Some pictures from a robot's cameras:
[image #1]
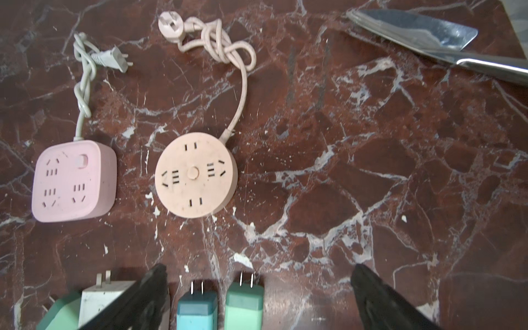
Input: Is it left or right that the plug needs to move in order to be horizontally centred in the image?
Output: right
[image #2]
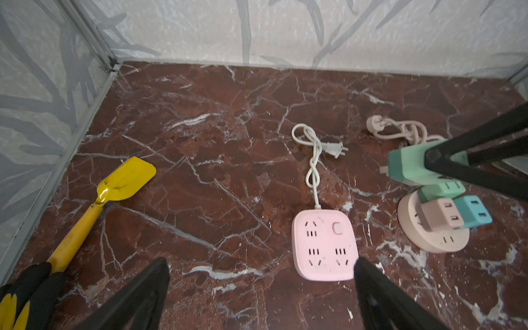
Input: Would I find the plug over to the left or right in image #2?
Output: right
